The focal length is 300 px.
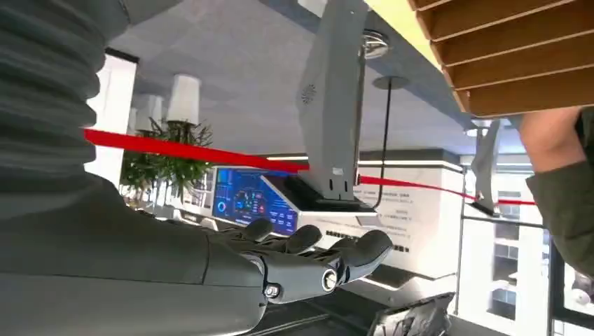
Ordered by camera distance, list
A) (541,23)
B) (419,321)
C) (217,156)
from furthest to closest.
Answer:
(419,321)
(217,156)
(541,23)

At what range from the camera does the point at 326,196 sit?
1.290 m

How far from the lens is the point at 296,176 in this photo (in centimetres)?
142.7

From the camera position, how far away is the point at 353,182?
4.620ft

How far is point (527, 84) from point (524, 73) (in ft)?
0.081

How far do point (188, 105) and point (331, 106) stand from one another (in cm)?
183.5

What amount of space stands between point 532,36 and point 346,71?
1254mm

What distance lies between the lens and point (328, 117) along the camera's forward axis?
1313mm

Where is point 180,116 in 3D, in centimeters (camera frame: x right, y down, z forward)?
(-103.8, -47.6, 267.6)

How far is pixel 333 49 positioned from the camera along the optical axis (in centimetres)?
133.4

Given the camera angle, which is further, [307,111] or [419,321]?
[419,321]

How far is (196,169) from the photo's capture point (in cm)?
283.8

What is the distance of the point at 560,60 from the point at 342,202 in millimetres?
1167

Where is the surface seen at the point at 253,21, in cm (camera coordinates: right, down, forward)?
(-26.4, -88.6, 179.2)

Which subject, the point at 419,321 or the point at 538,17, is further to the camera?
the point at 419,321

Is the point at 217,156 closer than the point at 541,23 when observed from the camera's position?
No

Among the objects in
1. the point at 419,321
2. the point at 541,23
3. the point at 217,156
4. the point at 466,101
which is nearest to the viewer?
the point at 541,23

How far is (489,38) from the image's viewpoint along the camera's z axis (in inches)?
8.41

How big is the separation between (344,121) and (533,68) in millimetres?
1177

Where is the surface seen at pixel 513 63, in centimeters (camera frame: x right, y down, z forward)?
(15.9, -7.9, 22.1)

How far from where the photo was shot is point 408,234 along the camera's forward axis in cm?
490.5

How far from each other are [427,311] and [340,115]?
8.336ft

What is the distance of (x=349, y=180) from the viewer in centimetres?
139.4
